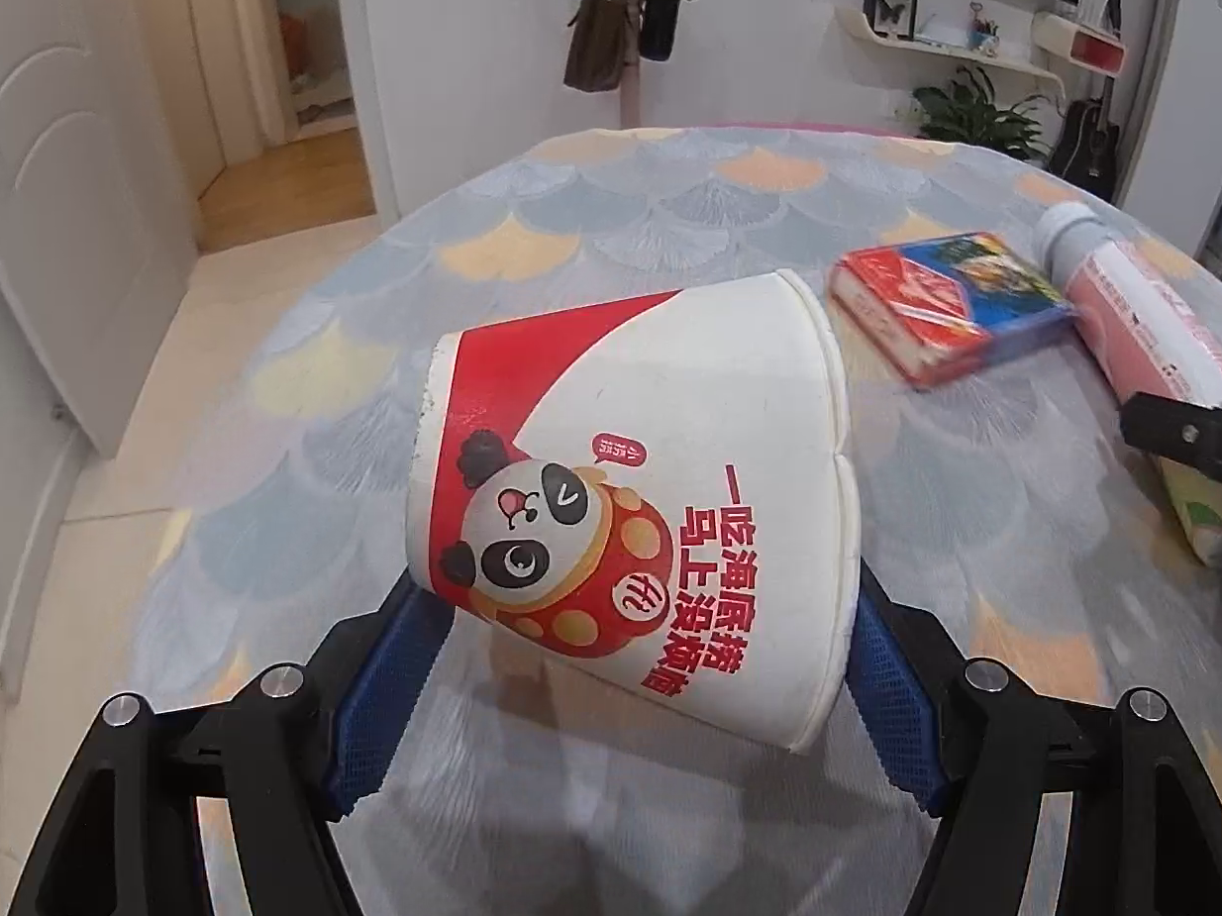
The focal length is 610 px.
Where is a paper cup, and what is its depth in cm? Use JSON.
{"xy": [634, 489], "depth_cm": 8.8}
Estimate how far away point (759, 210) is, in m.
0.267
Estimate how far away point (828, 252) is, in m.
0.245
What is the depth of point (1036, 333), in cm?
19.1
